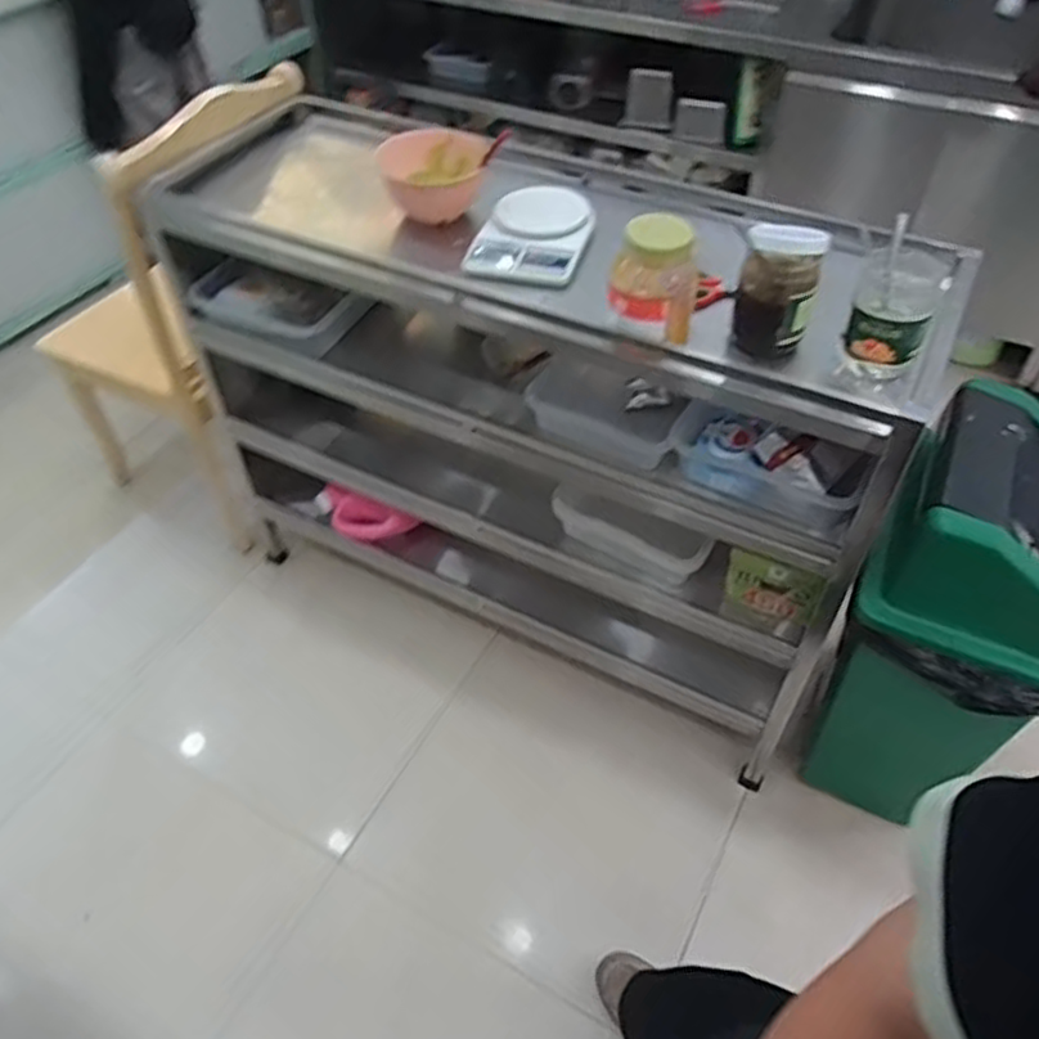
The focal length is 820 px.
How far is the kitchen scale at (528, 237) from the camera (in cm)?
118.6
